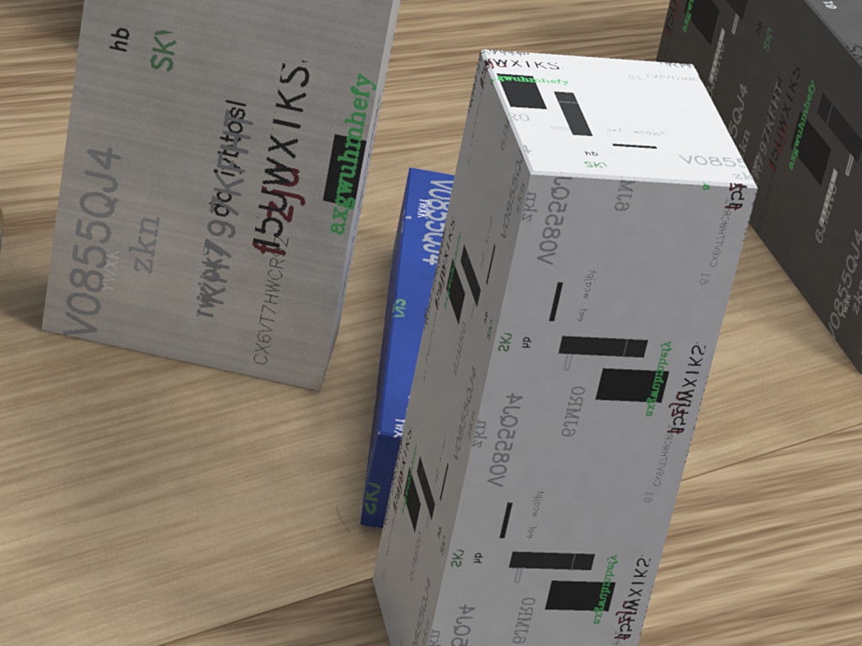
Operator: Please compute the straight-line distance between pixel (229,520) and the box near (561,353). Measure in centimeters. Answer in JSON.
Robot: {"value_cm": 17.6}
Operator: Please compute the straight-line distance between pixel (49,129) and pixel (240,76). Measure in centimeters. Answer in JSON.
Robot: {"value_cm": 20.0}
Operator: Please compute the straight-line distance between pixel (703,424) and pixel (260,86). Measure in centimeters. Answer in JSON.
Robot: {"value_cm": 20.5}
Operator: Please compute the straight-line distance between pixel (114,210) and pixel (608,240). Measure in centimeters. Answer in JSON.
Robot: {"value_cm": 25.1}
